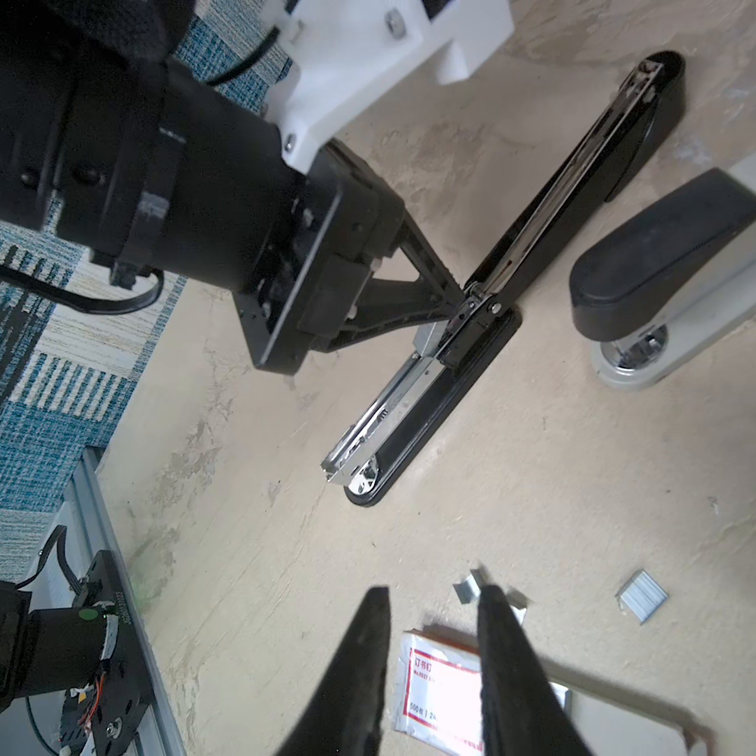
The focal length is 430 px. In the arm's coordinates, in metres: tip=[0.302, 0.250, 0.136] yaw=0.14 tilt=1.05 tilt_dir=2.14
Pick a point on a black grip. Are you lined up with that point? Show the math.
Black grip: at (668, 247)
Going straight down, the gripper lands at: (591, 602)
Error right in the picture ~ 0.063 m
Error up in the picture ~ 0.102 m
Picture right, in the arm's axes = (cos(yaw), sin(yaw)) = (cos(0.14), sin(0.14)) = (0.990, 0.140)
Picture up, in the arm's axes = (-sin(yaw), cos(yaw)) = (-0.140, 0.990)
Move = error right * picture right + error up * picture up = 0.063 * (0.990, 0.140) + 0.102 * (-0.140, 0.990) = (0.048, 0.110) m
Target = tip + move = (0.302, 0.250) + (0.048, 0.110) = (0.350, 0.360) m
Distance to move = sqrt(0.048**2 + 0.110**2) = 0.120 m
Lined up (within 0.02 m)? 0.120 >= 0.02, so no
